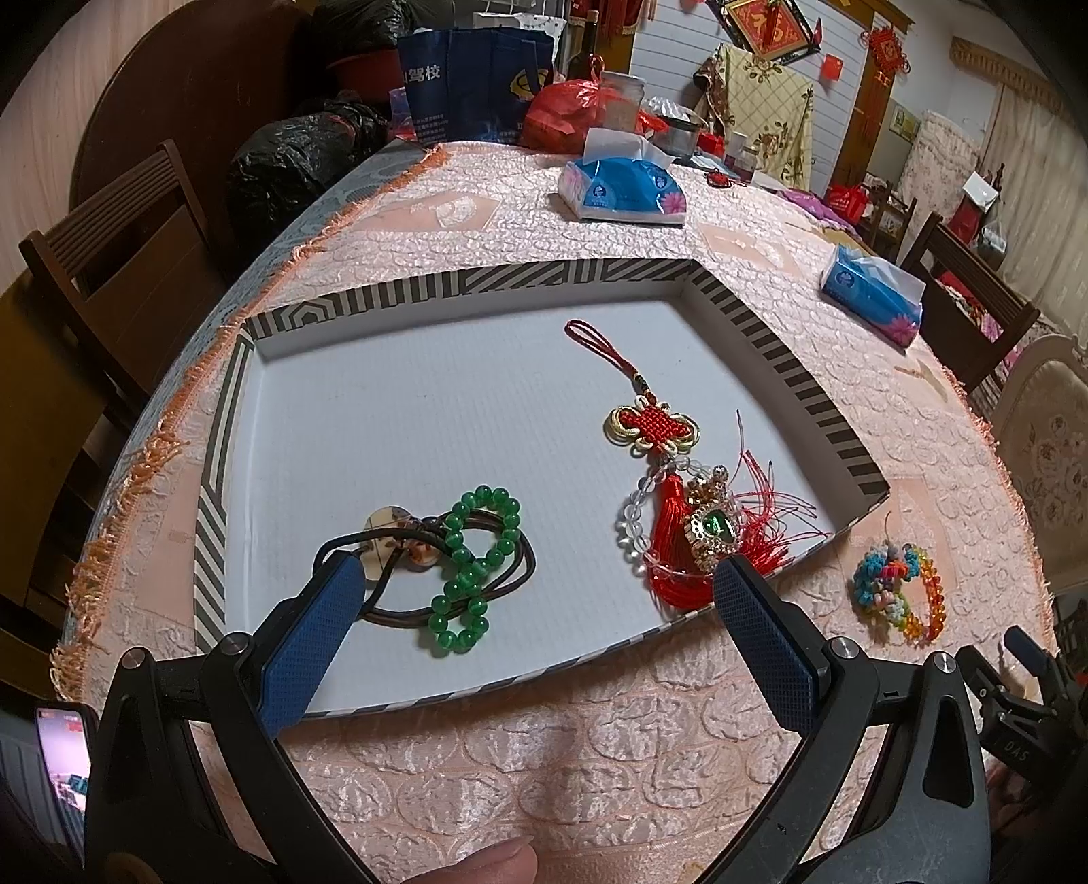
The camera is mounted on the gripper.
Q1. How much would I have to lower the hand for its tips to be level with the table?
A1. 4.5 cm.

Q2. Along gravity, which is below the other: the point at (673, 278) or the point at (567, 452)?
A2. The point at (567, 452).

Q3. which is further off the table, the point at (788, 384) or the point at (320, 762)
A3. The point at (788, 384).

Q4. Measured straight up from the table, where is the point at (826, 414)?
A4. 3.1 cm.

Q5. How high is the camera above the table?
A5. 16.9 cm.

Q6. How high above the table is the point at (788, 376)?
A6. 2.6 cm.

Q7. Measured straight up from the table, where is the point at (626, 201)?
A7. 2.4 cm.

